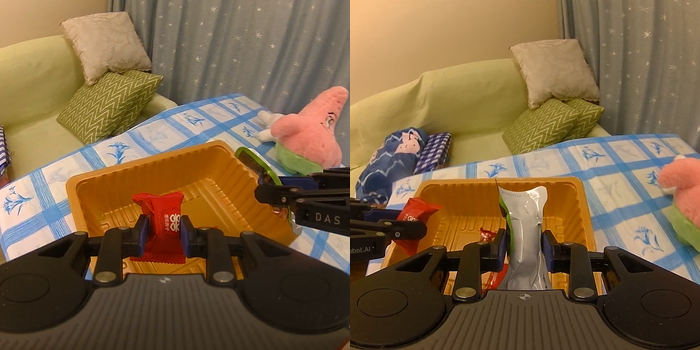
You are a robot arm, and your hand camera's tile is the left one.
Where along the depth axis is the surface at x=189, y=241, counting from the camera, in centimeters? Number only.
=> 9.9
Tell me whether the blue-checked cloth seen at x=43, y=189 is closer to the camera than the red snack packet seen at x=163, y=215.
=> Nope.
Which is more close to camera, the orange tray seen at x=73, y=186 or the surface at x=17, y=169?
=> orange tray seen at x=73, y=186
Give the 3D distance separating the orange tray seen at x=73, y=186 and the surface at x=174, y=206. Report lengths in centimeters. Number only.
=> 14.9
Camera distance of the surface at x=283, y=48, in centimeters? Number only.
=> 56.0
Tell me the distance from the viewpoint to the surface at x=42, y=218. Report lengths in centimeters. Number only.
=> 25.4
